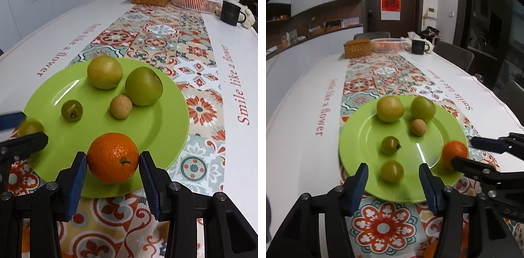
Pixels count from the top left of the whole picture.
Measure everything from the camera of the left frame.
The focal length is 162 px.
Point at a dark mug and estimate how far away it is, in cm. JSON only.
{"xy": [230, 12], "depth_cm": 43.2}
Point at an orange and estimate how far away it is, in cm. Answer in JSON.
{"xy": [113, 157], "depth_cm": 11.2}
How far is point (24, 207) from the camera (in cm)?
6.3
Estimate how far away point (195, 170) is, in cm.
15.6
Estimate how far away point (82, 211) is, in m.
0.141
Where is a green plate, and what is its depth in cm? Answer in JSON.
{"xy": [170, 120], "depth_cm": 18.4}
